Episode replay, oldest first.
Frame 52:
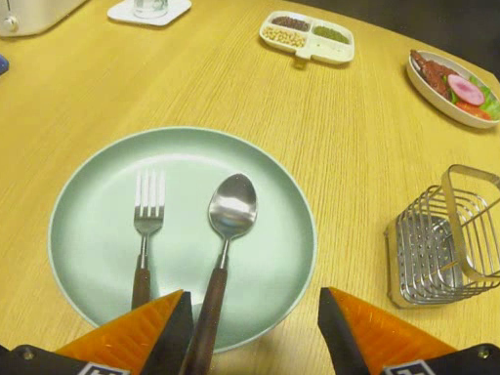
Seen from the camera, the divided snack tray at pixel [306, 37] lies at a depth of 45.1 centimetres.
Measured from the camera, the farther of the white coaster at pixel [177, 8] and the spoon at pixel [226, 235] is the white coaster.
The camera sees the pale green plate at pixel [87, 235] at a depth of 21.9 centimetres.
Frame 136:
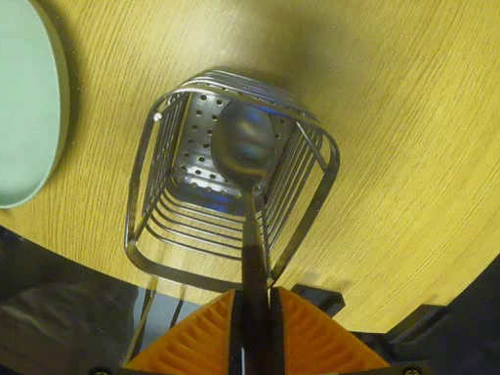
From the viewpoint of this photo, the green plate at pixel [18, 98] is 19.1 centimetres away.
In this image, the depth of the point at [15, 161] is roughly 21.8 centimetres.
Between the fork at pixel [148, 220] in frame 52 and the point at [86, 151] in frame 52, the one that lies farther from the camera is the point at [86, 151] in frame 52.
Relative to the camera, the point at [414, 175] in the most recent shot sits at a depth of 23.2 centimetres.
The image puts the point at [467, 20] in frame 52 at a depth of 48.4 centimetres.
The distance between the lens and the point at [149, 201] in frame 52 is 25.0 centimetres.
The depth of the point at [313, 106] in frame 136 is 20.6 centimetres.
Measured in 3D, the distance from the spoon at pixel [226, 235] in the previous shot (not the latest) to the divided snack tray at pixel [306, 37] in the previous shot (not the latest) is 39.3 centimetres.
